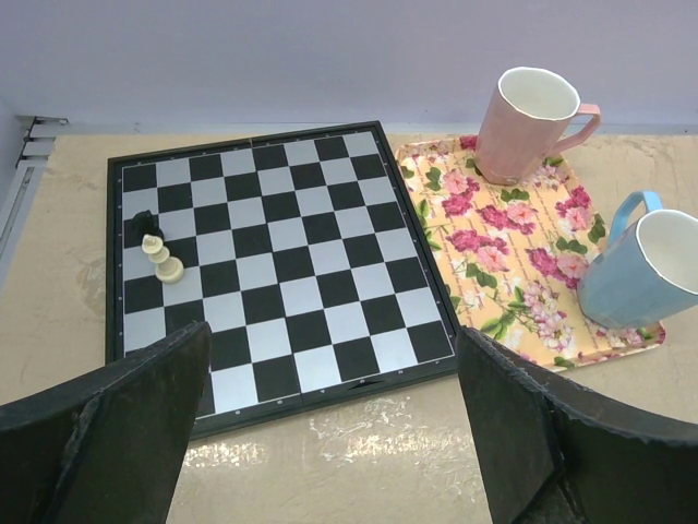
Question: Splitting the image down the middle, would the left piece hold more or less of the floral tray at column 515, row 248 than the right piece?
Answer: less

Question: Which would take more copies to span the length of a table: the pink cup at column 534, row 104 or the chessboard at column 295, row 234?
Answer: the pink cup

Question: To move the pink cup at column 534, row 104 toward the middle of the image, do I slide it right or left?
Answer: left

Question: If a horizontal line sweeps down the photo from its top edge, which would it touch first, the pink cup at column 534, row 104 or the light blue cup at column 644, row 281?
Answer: the pink cup

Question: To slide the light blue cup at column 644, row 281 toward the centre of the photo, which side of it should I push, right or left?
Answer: right

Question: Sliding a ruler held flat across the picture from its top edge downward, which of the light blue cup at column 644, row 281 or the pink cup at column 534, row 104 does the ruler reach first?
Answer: the pink cup

